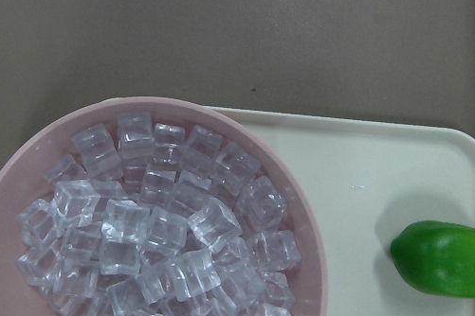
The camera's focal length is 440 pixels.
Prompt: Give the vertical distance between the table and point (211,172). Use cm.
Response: 6.4 cm

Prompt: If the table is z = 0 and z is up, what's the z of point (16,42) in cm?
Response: 0.0 cm

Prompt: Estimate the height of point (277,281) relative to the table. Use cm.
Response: 6.6 cm

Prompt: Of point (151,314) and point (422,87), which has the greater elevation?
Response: Point (151,314)

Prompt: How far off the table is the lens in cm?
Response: 34.4 cm

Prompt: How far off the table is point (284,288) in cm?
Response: 6.6 cm

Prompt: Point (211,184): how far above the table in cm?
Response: 6.1 cm

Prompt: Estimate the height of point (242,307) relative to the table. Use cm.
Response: 6.9 cm

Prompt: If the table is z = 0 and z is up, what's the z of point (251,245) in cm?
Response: 6.4 cm

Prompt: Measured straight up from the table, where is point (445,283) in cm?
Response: 4.9 cm

